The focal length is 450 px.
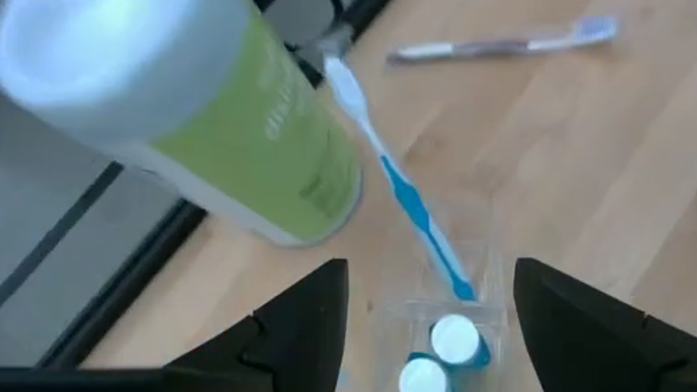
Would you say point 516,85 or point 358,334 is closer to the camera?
point 358,334

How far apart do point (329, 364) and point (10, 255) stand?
6.542ft

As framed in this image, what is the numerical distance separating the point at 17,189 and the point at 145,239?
1.775m

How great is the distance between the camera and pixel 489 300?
0.981ft

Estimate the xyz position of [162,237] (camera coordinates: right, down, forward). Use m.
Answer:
(-0.154, 0.034, 0.388)

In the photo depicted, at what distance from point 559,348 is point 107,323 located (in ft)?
1.296

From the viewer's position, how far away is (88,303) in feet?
1.267

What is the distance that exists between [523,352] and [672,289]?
0.330 ft

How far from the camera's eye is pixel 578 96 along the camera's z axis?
328 mm

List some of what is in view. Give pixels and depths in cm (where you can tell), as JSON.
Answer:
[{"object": "green wipes canister", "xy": [177, 93], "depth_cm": 18.6}, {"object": "small clear cup", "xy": [429, 348]}]

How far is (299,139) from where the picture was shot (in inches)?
10.22

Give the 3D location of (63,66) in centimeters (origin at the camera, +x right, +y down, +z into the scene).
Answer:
(-10.9, -5.0, 18.1)

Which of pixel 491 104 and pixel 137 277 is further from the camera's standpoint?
pixel 137 277

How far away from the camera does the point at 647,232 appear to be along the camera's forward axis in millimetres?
280

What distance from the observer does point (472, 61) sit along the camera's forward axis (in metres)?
0.370

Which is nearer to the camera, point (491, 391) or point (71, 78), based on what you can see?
point (71, 78)

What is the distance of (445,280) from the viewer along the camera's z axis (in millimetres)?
313

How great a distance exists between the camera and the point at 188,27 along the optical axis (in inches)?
6.97
